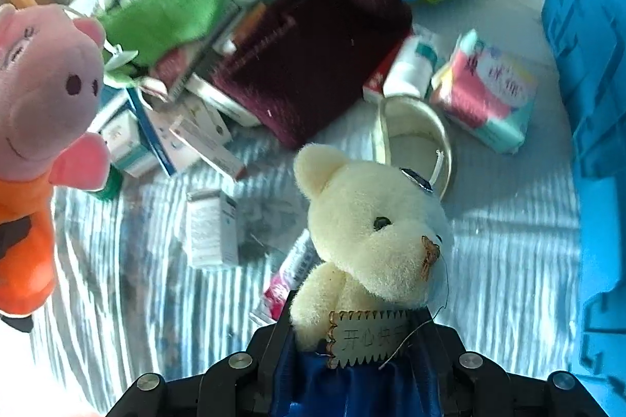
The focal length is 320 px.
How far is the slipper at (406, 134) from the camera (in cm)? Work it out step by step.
Physical size ≈ 6.9 cm
Opposite edges: (376, 117), (453, 162)
Size in the image = √((453 - 376)² + (162 - 117)²) = 89 px
Depth = focal length · physical size / size in the image = 320 · 6.9 / 89 = 24.8 cm
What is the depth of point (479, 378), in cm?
6.7
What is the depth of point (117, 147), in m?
0.215
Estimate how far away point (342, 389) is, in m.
0.084
